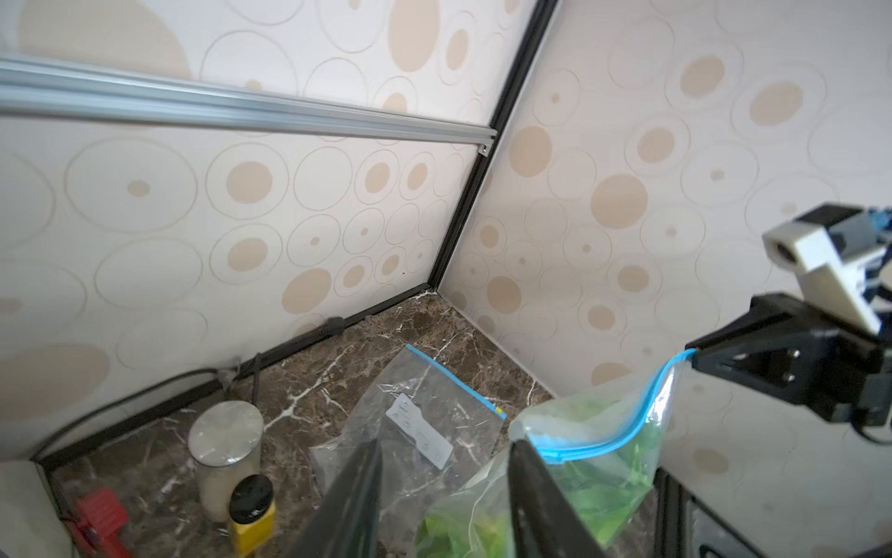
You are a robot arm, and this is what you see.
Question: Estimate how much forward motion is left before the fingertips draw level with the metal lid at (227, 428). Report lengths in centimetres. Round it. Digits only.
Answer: 17

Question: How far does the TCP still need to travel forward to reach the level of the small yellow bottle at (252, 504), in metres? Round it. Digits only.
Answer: 0.14

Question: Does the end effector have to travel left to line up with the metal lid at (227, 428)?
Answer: Yes.

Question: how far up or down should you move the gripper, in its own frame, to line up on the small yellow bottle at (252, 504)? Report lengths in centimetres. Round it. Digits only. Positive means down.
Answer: 27

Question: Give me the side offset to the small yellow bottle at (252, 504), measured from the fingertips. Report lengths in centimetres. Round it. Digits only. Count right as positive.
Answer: -21

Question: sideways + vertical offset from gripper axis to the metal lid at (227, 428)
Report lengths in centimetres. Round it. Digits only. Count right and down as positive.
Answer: -24, 21

